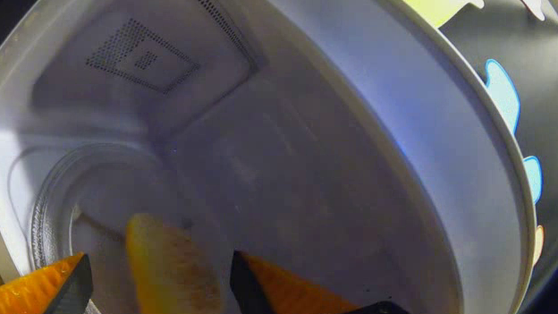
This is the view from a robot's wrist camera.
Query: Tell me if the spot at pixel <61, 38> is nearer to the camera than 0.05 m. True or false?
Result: false
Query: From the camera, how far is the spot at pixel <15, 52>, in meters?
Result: I'd estimate 0.091 m.
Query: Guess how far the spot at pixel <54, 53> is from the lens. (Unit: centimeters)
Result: About 11.3 cm from the camera.
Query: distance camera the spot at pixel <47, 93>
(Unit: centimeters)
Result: Somewhere near 13.6 cm.
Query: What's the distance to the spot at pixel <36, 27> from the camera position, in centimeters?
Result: Maybe 8.9 cm.
